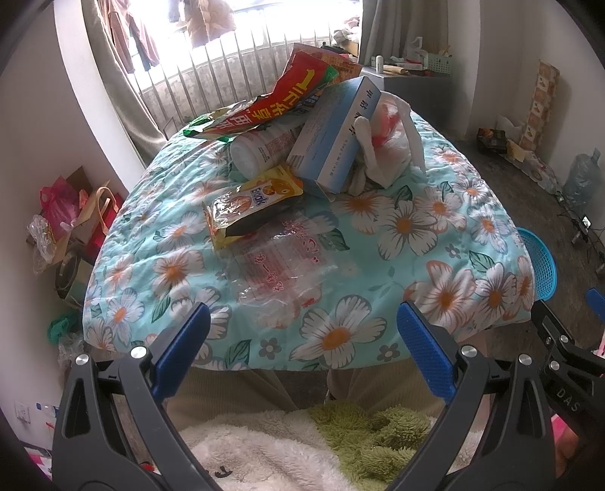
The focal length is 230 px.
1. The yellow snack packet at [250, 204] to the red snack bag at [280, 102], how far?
11.3 cm
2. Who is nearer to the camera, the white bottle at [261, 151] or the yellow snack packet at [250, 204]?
The yellow snack packet, it seems.
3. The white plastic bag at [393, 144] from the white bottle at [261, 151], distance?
Just about 18.8 cm.
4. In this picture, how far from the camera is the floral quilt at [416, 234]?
Roughly 20.7 cm.
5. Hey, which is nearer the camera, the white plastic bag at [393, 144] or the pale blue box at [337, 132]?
The pale blue box is closer.
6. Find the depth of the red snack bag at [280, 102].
Its depth is about 21.1 cm.
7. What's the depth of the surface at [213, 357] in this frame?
17.6 cm or so.
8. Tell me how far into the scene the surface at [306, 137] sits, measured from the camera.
24.6 cm, roughly.
